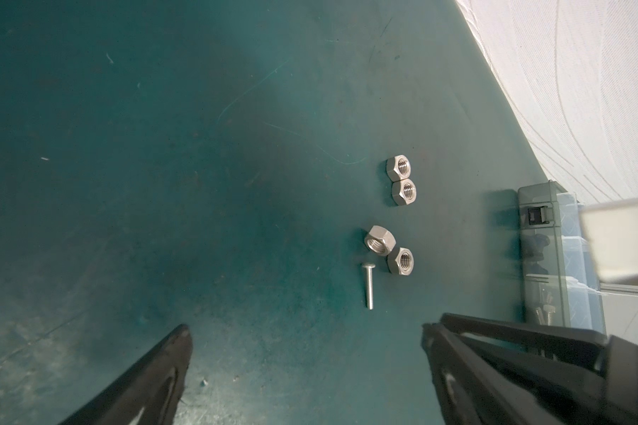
The axial distance from the jaws to the screw at [367, 266] is 103 mm.
From the fingertips, the distance to the bigger nut at [381, 241] comes to 124 mm.
The side of the gripper that the screw at [367, 266] is on is the right.
